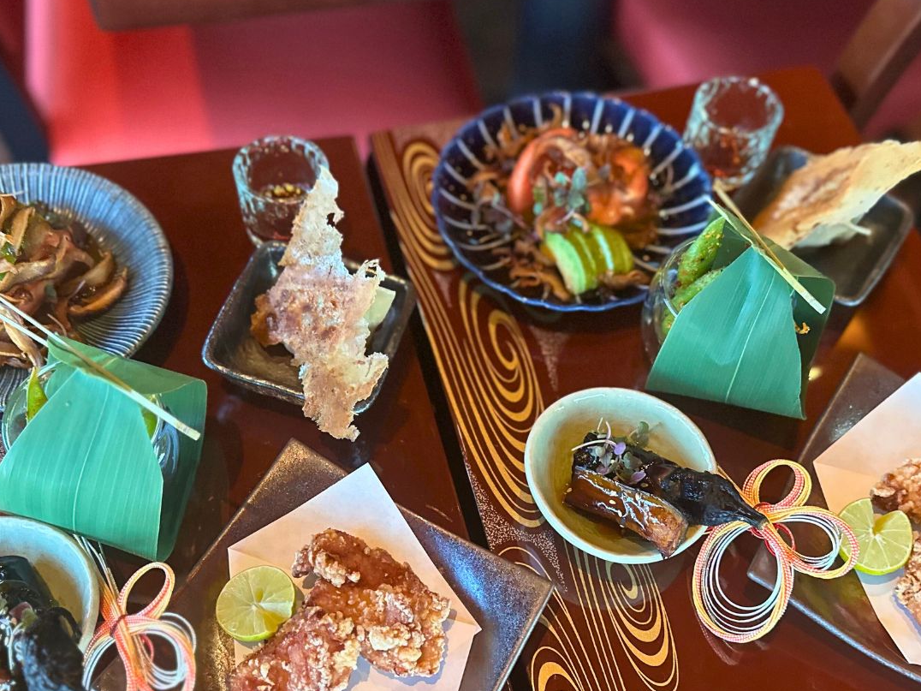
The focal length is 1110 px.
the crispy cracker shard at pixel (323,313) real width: 67 mm
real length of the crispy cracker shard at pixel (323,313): 146 mm
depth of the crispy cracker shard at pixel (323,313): 608 mm
